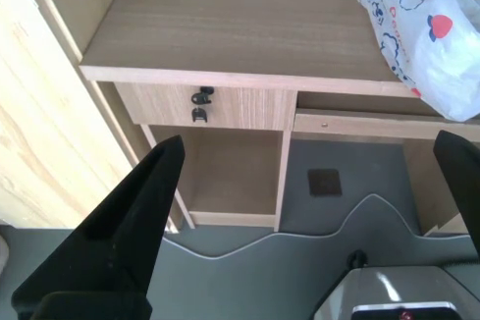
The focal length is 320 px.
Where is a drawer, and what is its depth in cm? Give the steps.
Location: (243, 108)
Edge pixels: (124, 103), (293, 111)
Span in pixels = sqrt((293 - 124)^2 + (111 - 103)^2) = 169 px
Real span ≈ 27.2 cm
Depth = focal length * real span / span in pixels = 320 * 27.2 / 169 = 51.5 cm
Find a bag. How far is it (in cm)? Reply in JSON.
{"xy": [445, 40], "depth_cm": 35.3}
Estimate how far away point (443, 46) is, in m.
0.36
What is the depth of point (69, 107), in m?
0.51
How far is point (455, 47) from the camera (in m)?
0.35
